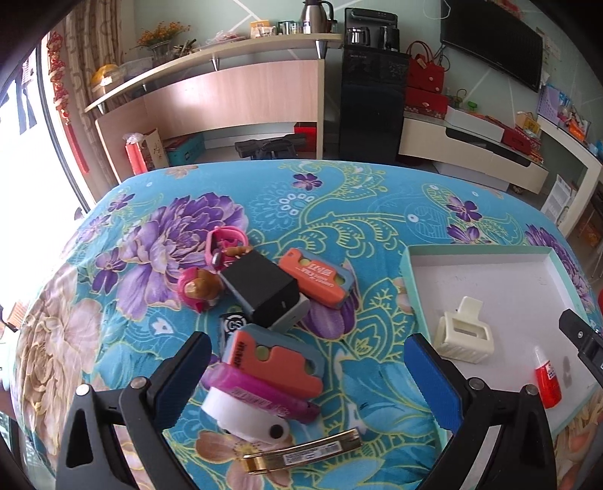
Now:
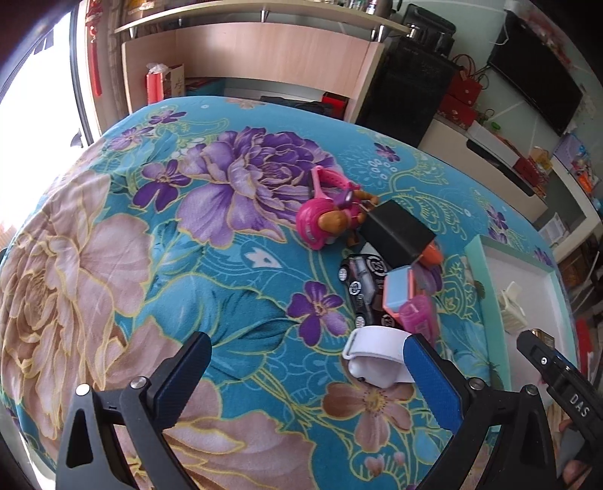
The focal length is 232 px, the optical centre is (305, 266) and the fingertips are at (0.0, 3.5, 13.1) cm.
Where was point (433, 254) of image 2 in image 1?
[329, 292]
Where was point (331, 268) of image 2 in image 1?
[212, 328]
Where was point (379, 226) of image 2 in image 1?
[227, 287]
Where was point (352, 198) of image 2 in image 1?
[221, 258]
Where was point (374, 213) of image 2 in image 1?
[224, 274]
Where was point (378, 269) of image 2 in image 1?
[234, 328]
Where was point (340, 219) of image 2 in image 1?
[196, 287]
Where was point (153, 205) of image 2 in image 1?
[103, 289]
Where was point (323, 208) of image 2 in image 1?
[188, 278]
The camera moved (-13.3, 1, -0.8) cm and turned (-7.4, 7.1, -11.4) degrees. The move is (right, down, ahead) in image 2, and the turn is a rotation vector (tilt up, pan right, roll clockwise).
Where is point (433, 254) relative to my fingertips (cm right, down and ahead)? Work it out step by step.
Same point in image 1: (329, 292)
Lens distortion: too large to triangulate
Estimated depth ≈ 20.7 cm
Right of the camera ≈ 12.8 cm
Down from the camera ≈ -1.1 cm
Offset = (right, down, depth) − fingertips = (12.8, -1.1, 20.7) − (0.0, 3.5, 13.1) = (12.8, -4.6, 7.6) cm
If I closed now, would that point be between the fingertips? no
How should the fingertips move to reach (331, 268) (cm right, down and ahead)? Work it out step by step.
Same point in image 1: (212, 328)
Lens distortion: small
Without the rotation = (212, 328) rotated by (7.4, -7.1, 11.4) degrees = (171, 277)
Parallax in x = 171 − 331 = -160 px
Pixels from centre = 171 − 305 = -134 px
Depth = (focal length × move right − pixels from centre × move ahead) / parallax = (232 × (-13.3) − (-134) × (-0.8)) / (-160) = (-3085.6 − 107.2) / (-160) = -3192.8 / (-160) = 20.0 cm
Right of the camera = (x − centre x) × depth / focal length = (331 − 305) × 20.0 / 232 = 2.2 cm
Down from the camera = (y − centre y) × depth / focal length = (268 − 266) × 20.0 / 232 = 0.2 cm
Offset = (right, down, depth) − fingertips = (2.2, 0.2, 20.0) − (0.0, 3.5, 13.1) = (2.2, -3.3, 6.9) cm
If I closed now, would that point be between the fingertips? no
